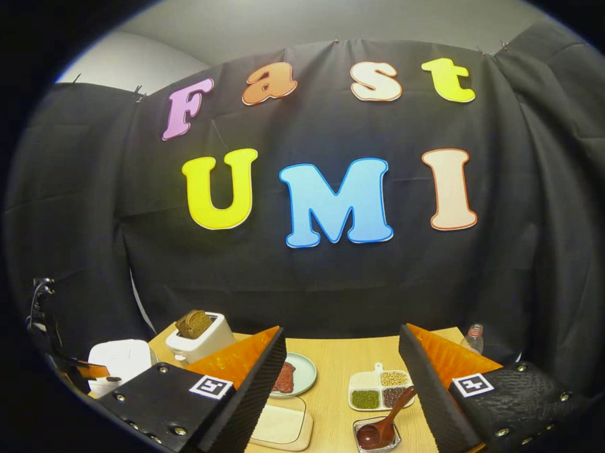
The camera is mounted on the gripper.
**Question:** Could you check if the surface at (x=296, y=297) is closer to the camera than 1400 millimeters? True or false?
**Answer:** true

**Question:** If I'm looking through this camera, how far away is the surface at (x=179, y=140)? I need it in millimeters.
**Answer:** About 766 millimeters.

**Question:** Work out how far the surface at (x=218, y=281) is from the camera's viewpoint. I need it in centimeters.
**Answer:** Around 76.9 centimeters.

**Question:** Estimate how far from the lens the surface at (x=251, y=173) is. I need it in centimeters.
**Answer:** Somewhere near 73.2 centimeters.

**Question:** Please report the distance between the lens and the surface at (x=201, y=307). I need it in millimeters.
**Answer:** Roughly 786 millimeters.

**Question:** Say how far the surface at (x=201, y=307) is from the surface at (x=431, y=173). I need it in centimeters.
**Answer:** That's roughly 98.9 centimeters.

